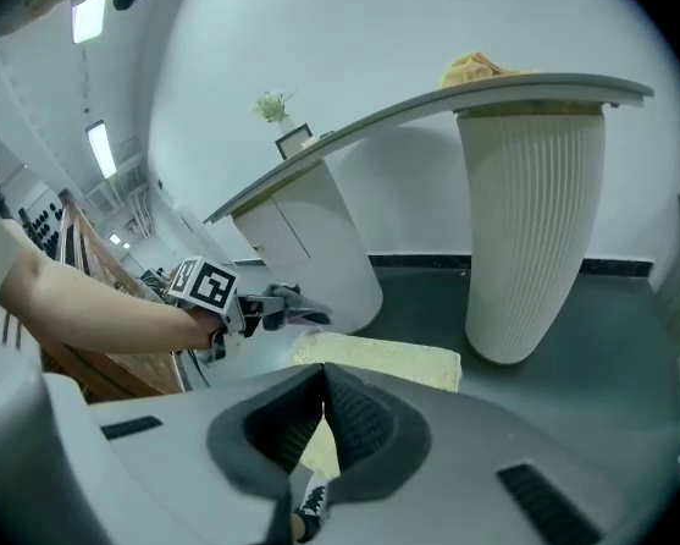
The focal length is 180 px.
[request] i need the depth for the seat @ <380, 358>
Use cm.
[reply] It's about 31.0 centimeters away.
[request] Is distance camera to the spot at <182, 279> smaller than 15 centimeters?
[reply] No
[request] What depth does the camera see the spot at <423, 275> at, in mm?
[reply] Roughly 984 millimeters.
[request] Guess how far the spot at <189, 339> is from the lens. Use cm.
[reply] Somewhere near 21.2 centimeters.
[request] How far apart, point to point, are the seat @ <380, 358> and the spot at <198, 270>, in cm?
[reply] My estimate is 32.4 centimeters.
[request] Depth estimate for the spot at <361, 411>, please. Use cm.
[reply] Depth: 7.3 centimeters.
